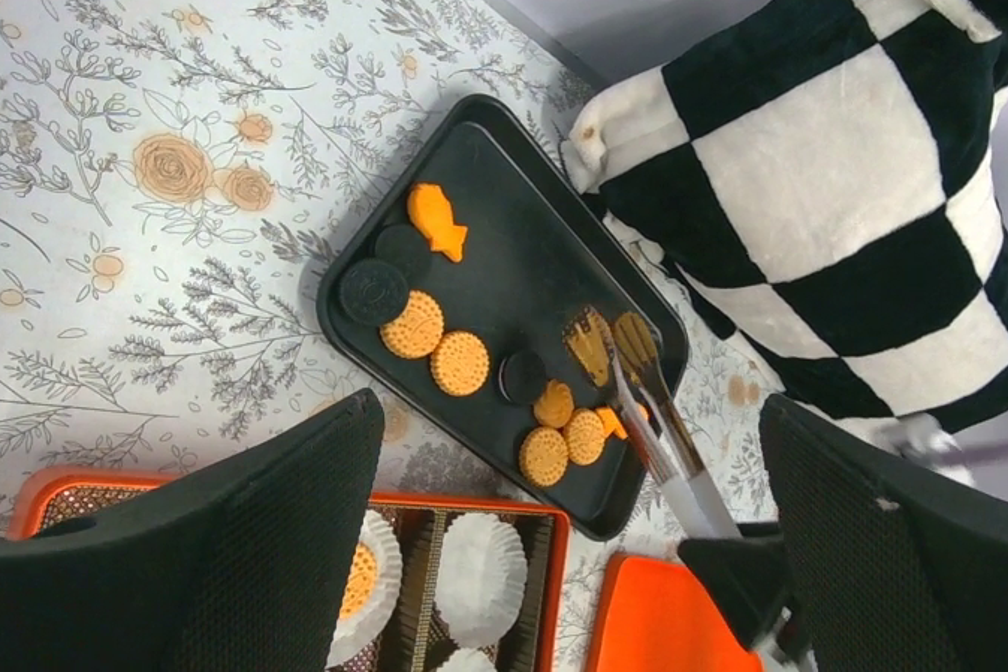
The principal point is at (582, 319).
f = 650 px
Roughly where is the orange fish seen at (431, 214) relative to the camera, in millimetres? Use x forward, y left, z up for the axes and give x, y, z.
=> [466, 109, 76]
